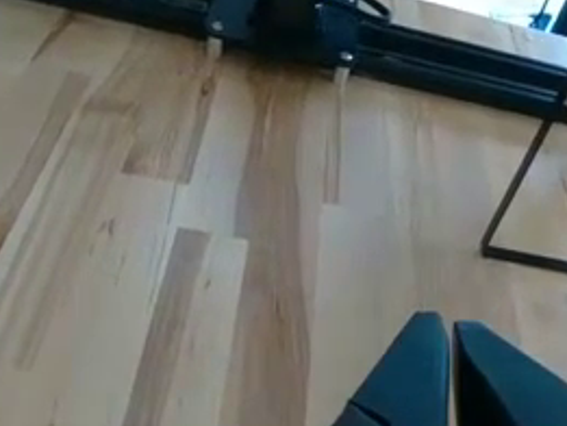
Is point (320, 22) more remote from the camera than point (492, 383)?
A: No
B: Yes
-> B: Yes
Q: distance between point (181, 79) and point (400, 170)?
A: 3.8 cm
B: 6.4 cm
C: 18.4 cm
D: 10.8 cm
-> C: 18.4 cm
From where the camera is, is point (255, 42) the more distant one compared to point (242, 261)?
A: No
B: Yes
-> B: Yes
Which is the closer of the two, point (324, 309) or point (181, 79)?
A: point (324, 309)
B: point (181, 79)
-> A: point (324, 309)
